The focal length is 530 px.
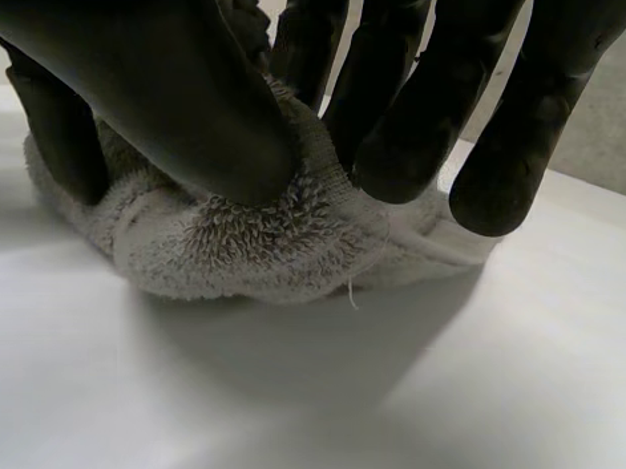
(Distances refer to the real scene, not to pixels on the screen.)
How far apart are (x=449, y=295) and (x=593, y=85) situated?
1.570 ft

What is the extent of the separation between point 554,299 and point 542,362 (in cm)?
7.9

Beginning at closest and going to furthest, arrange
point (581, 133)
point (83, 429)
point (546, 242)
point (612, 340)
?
point (83, 429) → point (612, 340) → point (546, 242) → point (581, 133)

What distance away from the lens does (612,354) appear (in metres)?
0.255

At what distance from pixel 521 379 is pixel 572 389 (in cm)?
2.3

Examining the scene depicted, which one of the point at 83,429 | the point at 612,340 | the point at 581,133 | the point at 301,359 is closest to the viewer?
the point at 83,429

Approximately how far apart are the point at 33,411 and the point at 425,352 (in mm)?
148

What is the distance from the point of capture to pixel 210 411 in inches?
6.81

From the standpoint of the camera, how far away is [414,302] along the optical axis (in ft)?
0.850

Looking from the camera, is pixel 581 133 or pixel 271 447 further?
pixel 581 133

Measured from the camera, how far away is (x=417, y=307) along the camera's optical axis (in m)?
0.255

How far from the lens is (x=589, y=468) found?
179 mm

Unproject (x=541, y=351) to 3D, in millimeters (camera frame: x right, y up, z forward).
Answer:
(108, -55, 244)

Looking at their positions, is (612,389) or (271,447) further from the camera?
(612,389)

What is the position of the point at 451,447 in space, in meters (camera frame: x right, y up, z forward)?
(0.047, -0.073, 0.177)

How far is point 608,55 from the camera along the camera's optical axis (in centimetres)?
59.8

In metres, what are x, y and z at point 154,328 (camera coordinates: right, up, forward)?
(-0.062, -0.037, 0.205)

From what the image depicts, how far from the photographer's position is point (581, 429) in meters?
0.197

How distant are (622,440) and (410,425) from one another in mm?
86

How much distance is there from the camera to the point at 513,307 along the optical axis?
11.10 inches

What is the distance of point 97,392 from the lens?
0.172m

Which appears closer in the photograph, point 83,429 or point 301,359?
point 83,429
